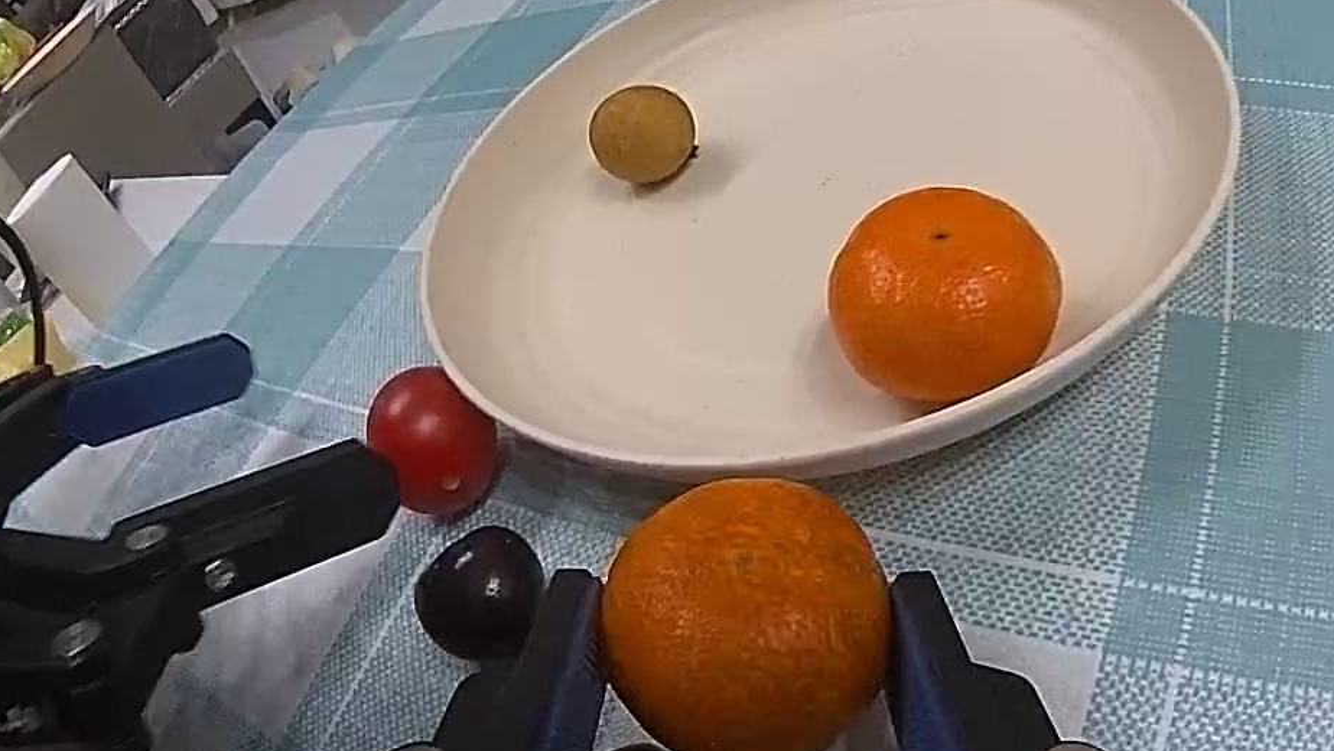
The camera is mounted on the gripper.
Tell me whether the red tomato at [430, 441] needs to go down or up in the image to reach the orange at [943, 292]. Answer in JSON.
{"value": "up"}

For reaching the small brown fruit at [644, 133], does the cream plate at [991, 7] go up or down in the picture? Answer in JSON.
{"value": "down"}

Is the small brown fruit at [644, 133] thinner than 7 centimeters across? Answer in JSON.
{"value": true}

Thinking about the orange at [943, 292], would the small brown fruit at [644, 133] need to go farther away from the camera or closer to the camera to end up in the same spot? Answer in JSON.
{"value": "closer"}

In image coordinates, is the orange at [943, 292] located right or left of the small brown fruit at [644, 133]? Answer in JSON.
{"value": "right"}

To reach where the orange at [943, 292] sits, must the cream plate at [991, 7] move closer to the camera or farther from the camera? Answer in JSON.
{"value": "closer"}

